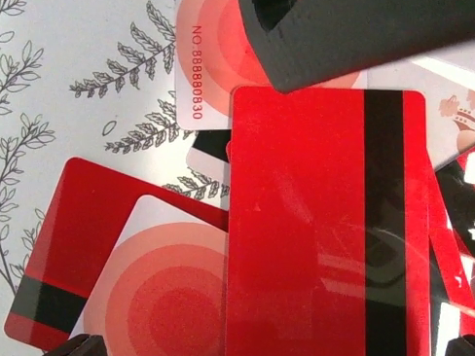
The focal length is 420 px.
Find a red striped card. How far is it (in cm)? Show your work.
Location: (324, 247)
Opposite edges: (228, 258), (428, 261)
Size in pixels = sqrt((428 - 228)^2 + (261 - 258)^2) = 200 px
Real size: about 5.4 cm
Depth = focal length * real size / size in pixels = 420 * 5.4 / 200 = 11.3 cm
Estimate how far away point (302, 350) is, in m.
0.111
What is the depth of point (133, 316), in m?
0.114
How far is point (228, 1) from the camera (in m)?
0.120
